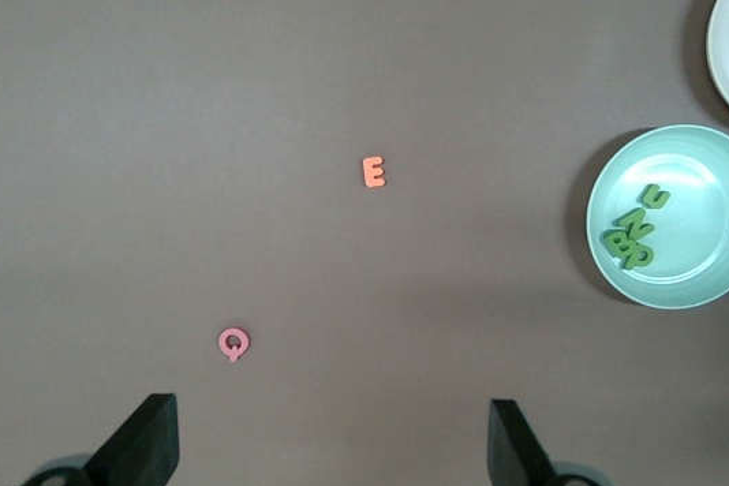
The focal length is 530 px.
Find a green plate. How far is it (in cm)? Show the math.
Position in the image: (683, 246)
Edges: (679, 126), (679, 307)
Apparent size = 307 - 126 = 181 px
Physical size ≈ 19.6 cm
Distance = focal length · physical size / apparent size = 530 · 19.6 / 181 = 57.4 cm
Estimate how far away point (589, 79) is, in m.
0.569
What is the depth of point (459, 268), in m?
0.592
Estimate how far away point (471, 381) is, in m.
0.607
